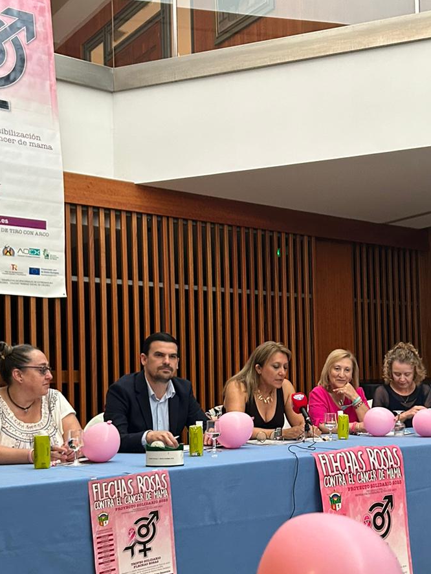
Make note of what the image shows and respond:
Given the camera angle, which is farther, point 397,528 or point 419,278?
point 419,278

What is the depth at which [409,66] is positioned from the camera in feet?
19.1

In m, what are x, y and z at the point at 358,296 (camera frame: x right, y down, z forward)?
(1.59, 0.11, 8.58)

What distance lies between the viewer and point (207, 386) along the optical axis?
7.21 metres

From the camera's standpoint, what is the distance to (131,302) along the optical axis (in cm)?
697

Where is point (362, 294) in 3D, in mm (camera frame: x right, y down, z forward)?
(1642, 84, 8606)

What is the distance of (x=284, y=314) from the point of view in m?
7.79

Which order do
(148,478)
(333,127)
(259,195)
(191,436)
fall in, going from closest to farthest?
1. (148,478)
2. (191,436)
3. (333,127)
4. (259,195)

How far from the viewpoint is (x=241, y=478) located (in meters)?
2.73

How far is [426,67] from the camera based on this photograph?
19.0ft

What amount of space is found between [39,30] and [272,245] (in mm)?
2983

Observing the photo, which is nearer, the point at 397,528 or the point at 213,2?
the point at 397,528

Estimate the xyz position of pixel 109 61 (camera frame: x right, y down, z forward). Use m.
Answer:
(-0.86, -1.84, 6.62)

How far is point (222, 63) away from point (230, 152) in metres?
0.69

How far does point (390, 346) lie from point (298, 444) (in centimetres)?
568

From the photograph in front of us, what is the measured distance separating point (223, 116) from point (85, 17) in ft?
4.20

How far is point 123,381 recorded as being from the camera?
3.91 m

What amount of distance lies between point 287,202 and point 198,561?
529cm

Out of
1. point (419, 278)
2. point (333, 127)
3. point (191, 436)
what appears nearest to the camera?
point (191, 436)

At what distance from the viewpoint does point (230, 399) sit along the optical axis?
416 centimetres

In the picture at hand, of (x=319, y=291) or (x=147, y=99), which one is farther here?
(x=319, y=291)

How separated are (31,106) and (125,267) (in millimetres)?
1524

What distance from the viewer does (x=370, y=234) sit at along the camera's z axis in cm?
865
